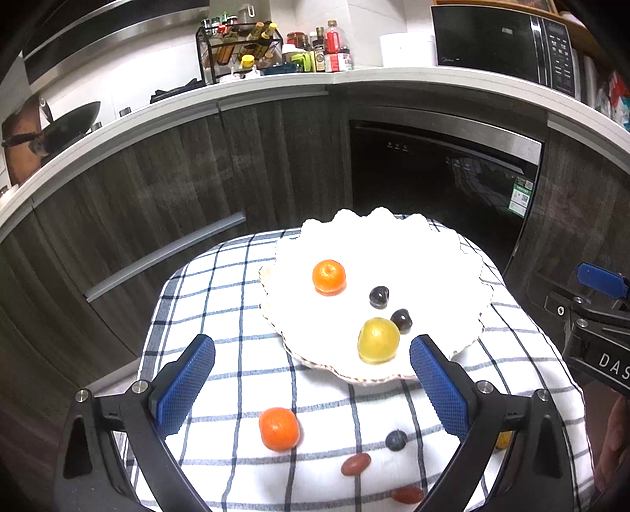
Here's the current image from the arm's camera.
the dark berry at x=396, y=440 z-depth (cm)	17.3
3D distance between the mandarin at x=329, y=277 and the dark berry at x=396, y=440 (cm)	21.6
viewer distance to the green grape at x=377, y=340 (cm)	22.7
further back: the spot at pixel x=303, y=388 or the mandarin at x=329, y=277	mandarin at x=329, y=277
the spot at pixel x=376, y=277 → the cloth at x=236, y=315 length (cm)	21.1
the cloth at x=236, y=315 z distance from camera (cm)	32.8
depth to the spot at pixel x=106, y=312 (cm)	55.3
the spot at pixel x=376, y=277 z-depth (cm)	35.3
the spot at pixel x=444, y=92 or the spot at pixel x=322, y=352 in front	spot at pixel x=322, y=352
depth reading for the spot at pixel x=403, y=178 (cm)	63.8
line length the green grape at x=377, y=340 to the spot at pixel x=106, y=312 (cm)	79.3
